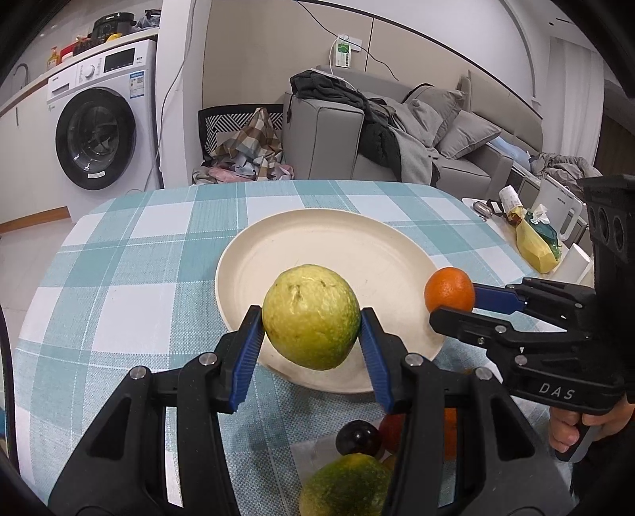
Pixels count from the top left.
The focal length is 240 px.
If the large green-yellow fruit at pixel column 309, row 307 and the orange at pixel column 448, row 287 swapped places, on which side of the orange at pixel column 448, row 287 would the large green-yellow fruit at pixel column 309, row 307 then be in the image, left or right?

Right

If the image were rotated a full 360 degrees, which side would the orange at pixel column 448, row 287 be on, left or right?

Right

